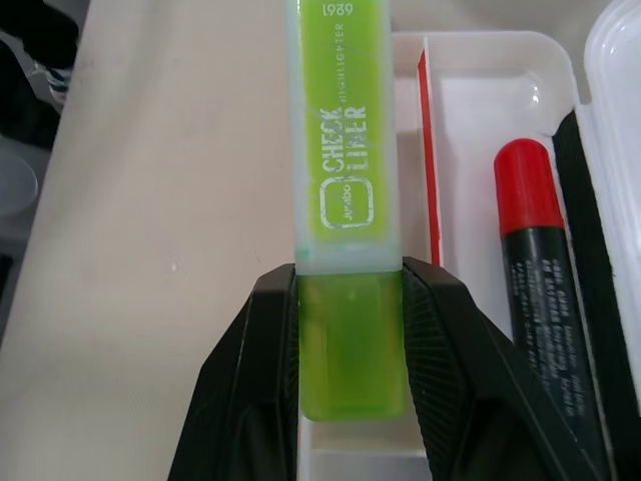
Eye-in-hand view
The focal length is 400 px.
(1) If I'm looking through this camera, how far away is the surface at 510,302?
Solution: 4.8 inches
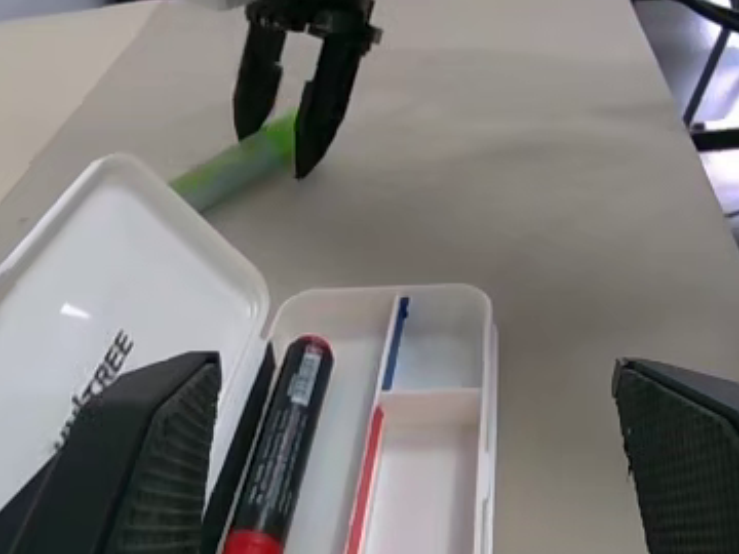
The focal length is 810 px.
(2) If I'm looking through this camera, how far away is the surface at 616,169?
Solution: 15.5 inches
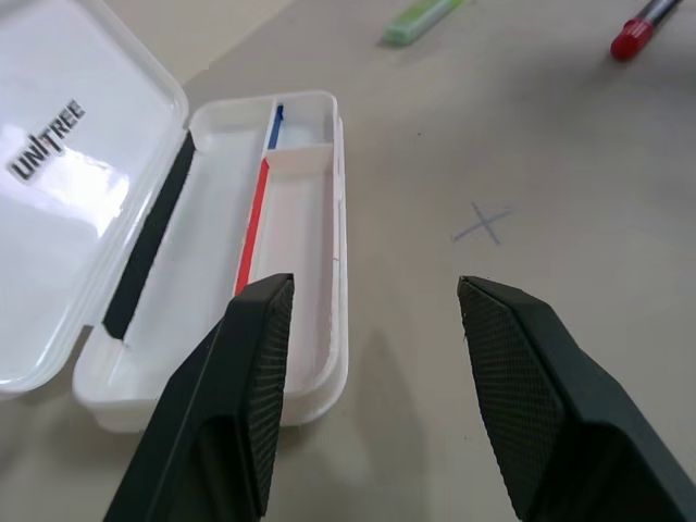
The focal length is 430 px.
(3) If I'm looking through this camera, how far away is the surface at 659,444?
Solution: 2.3 inches
